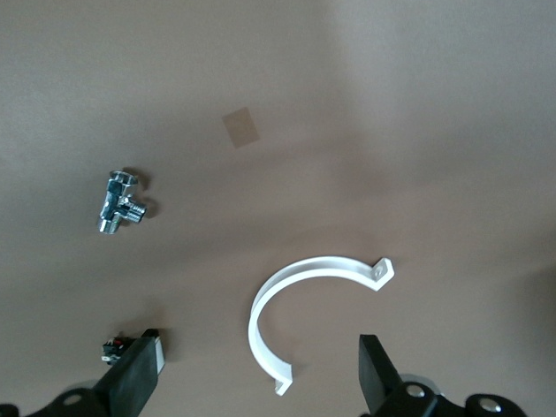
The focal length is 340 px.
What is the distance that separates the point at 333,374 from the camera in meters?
0.405

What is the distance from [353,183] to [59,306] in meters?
0.336

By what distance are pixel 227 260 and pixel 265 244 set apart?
0.140 feet

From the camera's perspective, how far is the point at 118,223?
32.4 centimetres

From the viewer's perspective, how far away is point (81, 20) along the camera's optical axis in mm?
268

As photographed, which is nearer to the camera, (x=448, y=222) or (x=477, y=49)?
(x=477, y=49)

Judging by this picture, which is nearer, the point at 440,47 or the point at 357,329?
the point at 440,47

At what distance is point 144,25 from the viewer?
10.61 inches

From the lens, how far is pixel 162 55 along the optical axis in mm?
278

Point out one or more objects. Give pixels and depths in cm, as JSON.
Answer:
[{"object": "chrome fitting", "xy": [118, 202], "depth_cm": 31.0}, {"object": "clip", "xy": [305, 267], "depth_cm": 33.9}]

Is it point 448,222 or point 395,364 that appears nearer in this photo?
point 448,222

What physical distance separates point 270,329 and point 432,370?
203 millimetres

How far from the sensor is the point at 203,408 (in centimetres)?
42.6

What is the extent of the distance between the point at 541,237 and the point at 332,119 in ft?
0.800

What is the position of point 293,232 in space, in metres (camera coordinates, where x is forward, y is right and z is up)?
(0.336, 0.015, -0.024)

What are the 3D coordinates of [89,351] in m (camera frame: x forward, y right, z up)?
(0.391, -0.217, -0.165)

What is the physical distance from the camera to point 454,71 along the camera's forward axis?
0.921ft

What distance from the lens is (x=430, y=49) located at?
275 millimetres
